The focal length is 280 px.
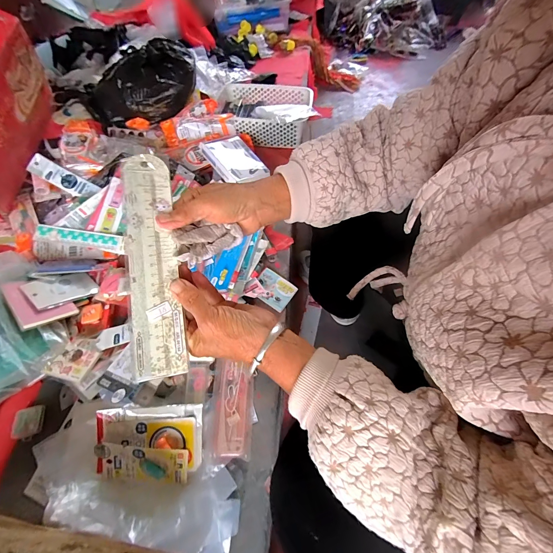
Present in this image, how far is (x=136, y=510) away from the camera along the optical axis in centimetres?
42.1

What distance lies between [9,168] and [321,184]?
30.82 inches

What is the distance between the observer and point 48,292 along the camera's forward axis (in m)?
0.549

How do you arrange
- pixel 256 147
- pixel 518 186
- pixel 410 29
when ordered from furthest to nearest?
pixel 410 29 > pixel 256 147 > pixel 518 186

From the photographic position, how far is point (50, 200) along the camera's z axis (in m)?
0.735

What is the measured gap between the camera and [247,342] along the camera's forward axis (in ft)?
0.807

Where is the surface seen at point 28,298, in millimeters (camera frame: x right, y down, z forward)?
(-468, 41, 520)

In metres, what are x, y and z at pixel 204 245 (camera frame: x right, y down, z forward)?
(-0.076, -0.033, 0.292)

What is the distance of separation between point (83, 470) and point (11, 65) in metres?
0.824

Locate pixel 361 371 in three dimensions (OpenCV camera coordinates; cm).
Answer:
(7.0, 7.9, 22.8)

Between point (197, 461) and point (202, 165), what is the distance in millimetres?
692

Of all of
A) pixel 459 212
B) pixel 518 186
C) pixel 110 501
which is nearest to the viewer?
pixel 518 186

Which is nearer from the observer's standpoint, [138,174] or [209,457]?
[138,174]

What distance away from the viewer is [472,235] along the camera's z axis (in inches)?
8.10

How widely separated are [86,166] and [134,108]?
0.261 m

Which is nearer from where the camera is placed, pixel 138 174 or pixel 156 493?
pixel 138 174

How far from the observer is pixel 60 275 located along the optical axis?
1.914ft

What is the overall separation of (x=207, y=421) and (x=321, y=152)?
44.8 centimetres

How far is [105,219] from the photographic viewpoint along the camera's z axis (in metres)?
0.632

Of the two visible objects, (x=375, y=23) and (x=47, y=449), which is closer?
(x=47, y=449)

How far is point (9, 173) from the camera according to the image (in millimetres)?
657

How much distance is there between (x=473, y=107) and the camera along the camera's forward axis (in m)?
0.196

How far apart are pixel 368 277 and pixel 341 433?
20.6 centimetres
